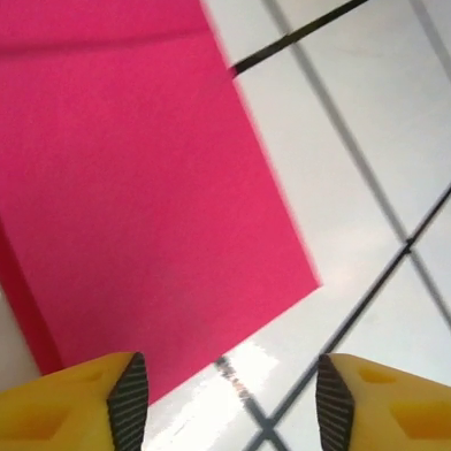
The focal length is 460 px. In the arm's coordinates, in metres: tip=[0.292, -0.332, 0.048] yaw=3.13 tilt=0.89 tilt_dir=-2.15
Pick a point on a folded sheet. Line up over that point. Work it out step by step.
Folded sheet: pixel (125, 193)
Going straight down, the gripper lands at: (152, 361)
Gap right in the picture ≈ -0.011 m
Gap up in the picture ≈ 0.047 m
Picture right, in the arm's axes = (cos(yaw), sin(yaw)) = (cos(3.13), sin(3.13)) = (-1.000, 0.012)
Picture up, in the arm's axes = (-sin(yaw), cos(yaw)) = (-0.012, -1.000)
Move = gap right × picture right + gap up × picture up = -0.011 × (-1.000, 0.012) + 0.047 × (-0.012, -1.000) = (0.010, -0.047) m
Goal = tip + move = (0.292, -0.332) + (0.010, -0.047) = (0.302, -0.379) m
Distance to move = √(0.010² + (-0.047)²) = 0.048 m
Already lined up (within 0.02 m)? 0.048 ≥ 0.02, so no
